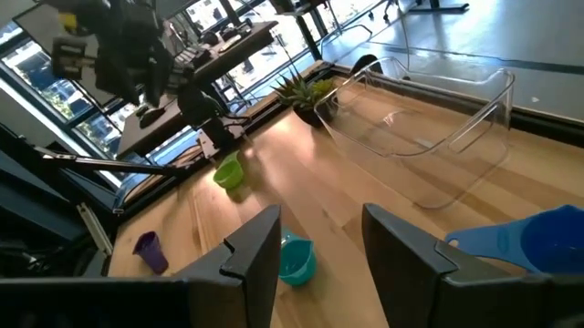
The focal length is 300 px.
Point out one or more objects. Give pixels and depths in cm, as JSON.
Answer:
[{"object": "basket", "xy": [429, 128], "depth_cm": 49.5}, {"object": "blue cup", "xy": [538, 240], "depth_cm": 27.1}]

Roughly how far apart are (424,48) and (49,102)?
377.3 centimetres

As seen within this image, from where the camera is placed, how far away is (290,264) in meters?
0.403

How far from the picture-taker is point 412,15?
3304mm

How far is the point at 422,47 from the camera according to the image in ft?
8.713

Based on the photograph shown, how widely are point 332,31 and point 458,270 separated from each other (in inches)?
150.13

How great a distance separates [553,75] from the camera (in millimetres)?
1684

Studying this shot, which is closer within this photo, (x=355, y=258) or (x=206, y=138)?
(x=355, y=258)

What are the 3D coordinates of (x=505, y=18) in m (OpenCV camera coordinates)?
(1.676, -1.186, 2.361)

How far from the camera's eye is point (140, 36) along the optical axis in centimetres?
42.0

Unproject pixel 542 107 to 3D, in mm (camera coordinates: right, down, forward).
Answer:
(1287, -302, 1542)

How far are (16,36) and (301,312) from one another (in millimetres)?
3759

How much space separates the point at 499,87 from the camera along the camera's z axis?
369 mm

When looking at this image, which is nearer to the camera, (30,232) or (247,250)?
(247,250)

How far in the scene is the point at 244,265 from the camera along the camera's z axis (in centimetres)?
6.1

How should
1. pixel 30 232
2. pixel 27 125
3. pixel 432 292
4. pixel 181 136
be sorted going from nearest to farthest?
pixel 432 292, pixel 181 136, pixel 30 232, pixel 27 125

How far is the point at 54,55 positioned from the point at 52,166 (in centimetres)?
40.9

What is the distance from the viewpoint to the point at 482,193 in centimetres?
36.3
